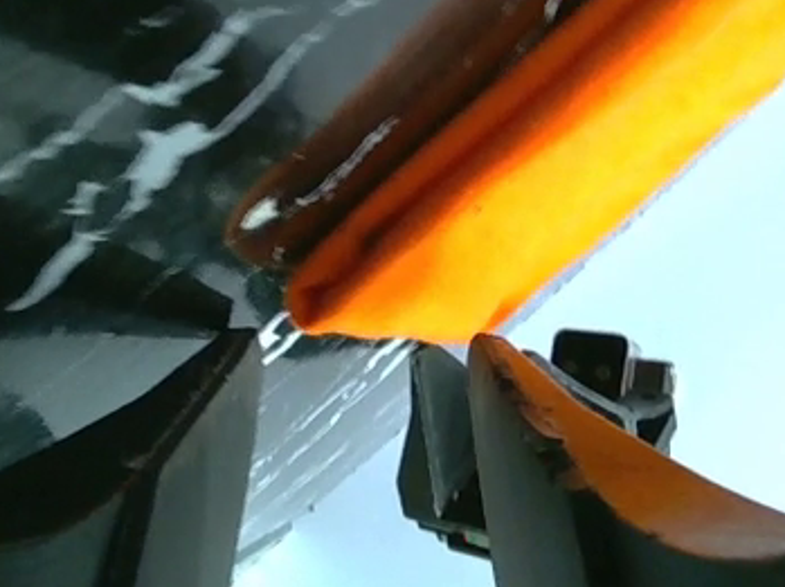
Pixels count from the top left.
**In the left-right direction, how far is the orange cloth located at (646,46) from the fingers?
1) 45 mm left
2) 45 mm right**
2) 45 mm right

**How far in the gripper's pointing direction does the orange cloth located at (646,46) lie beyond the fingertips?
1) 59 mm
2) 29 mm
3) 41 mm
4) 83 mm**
2) 29 mm

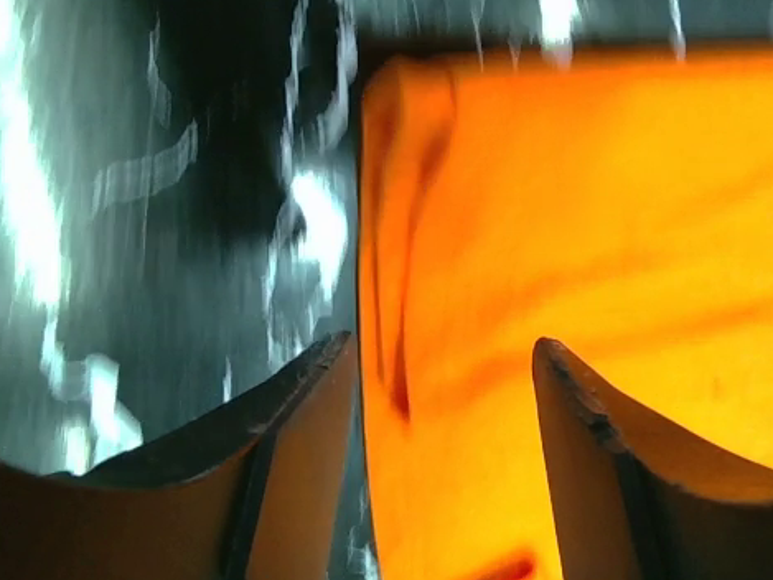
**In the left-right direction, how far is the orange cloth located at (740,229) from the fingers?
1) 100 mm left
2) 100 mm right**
2) 100 mm right

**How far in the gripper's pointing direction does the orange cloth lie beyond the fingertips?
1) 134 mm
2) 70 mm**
2) 70 mm

